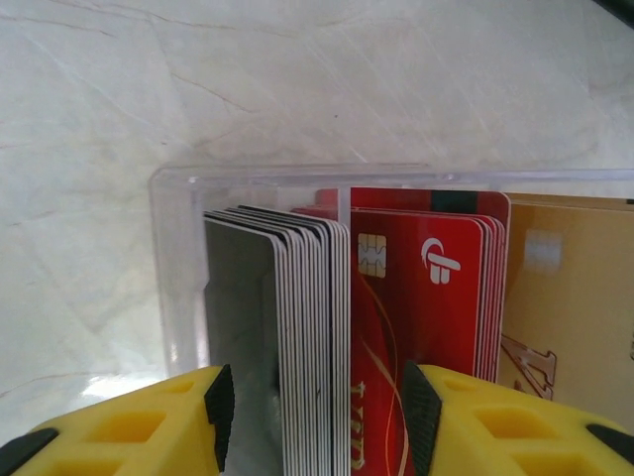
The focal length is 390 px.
If the red cards at (416,298) were stacked directly on top of the tan card at (565,298), which way would the red cards at (416,298) have to shift sideways in the image: left or right? Answer: Right
If only the right half of the picture were blacked out, would the red cards at (416,298) be mostly blacked out too? Answer: Yes
If the arm is centered on the grey cards at (298,328) and needs to be centered on the tan card at (565,298), does it move right or left in the camera view? Answer: Right
